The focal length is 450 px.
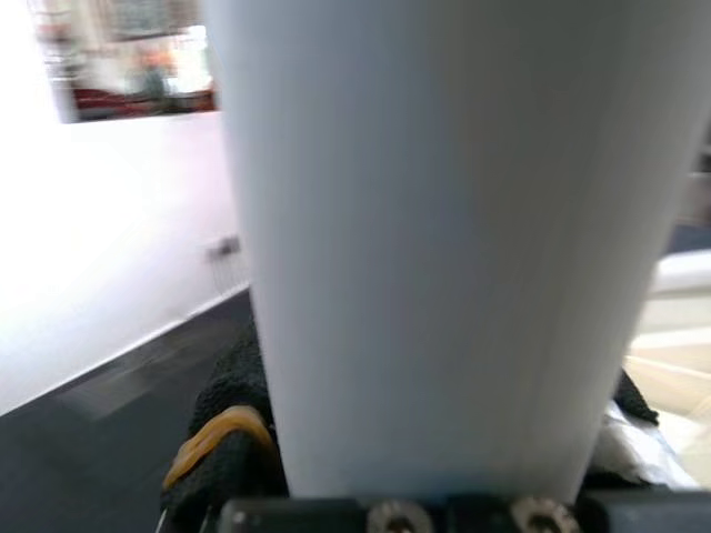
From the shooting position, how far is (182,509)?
0.068m

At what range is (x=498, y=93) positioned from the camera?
43 mm

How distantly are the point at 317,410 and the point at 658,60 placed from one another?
58mm

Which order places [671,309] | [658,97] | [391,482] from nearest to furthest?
[658,97], [391,482], [671,309]

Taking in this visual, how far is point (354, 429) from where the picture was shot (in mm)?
64

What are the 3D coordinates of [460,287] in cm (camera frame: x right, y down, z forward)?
(1.2, 0.3, 5.2)

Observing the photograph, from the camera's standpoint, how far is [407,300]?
0.175 ft

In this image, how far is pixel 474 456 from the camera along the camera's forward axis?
0.206 ft

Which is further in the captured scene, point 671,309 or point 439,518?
point 671,309

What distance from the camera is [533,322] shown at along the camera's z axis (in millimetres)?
54

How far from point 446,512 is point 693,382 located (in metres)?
0.336

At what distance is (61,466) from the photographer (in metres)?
0.300

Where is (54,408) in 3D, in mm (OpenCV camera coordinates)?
(-234, 112, 353)

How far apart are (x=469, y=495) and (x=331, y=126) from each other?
53 mm

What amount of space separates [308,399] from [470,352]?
0.025 metres

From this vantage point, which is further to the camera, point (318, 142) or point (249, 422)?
point (249, 422)

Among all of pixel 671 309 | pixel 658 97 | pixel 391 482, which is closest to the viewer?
pixel 658 97

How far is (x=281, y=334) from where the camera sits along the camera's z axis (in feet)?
0.207

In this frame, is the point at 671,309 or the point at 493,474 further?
the point at 671,309

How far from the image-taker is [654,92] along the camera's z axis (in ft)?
0.146

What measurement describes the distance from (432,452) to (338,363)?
0.019 m

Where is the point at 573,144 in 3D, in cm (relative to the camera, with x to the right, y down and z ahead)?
(2.2, -1.2, 4.5)

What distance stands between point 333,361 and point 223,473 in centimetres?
2.9
